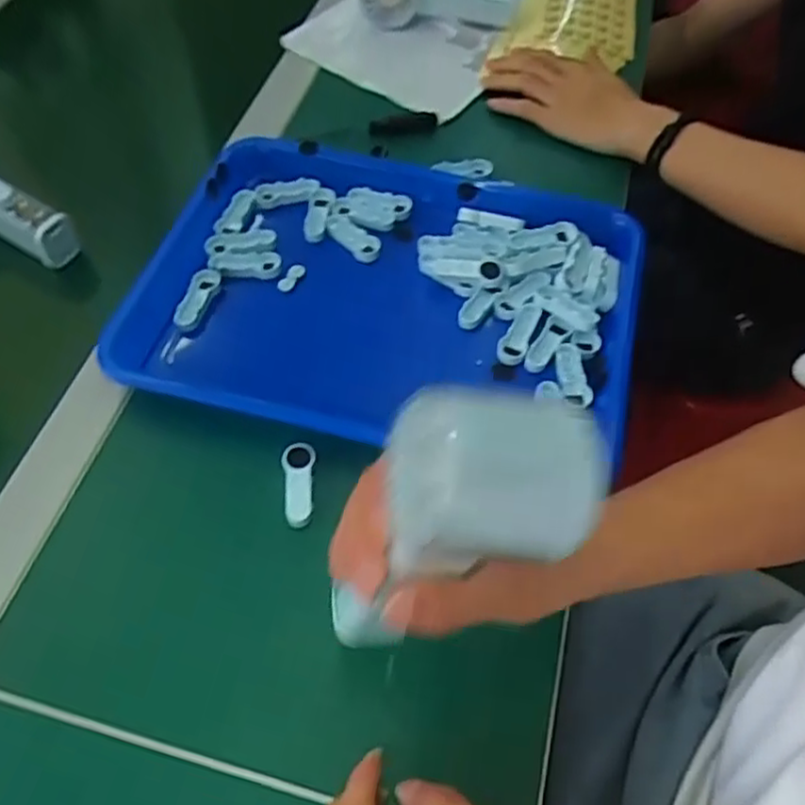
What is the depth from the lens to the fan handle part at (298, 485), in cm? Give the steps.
Opposite edges: (298, 442), (298, 529)
Real size parallel to the image plane ≈ 5.1 cm
Size in pixels = 529 − 442 = 87 px
Focal length ≈ 710 px
Distance from the camera = focal length × real size ÷ size in pixels = 710 × 5.1 ÷ 87 = 41.6 cm
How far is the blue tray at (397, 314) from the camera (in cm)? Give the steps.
Opposite edges: (110, 317), (625, 421)
Real size parallel to the image plane ≈ 36.3 cm
Size in pixels = √((625 − 110)² + (421 − 317)²) = 525 px
Distance from the camera = focal length × real size ÷ size in pixels = 710 × 36.3 ÷ 525 = 49.1 cm
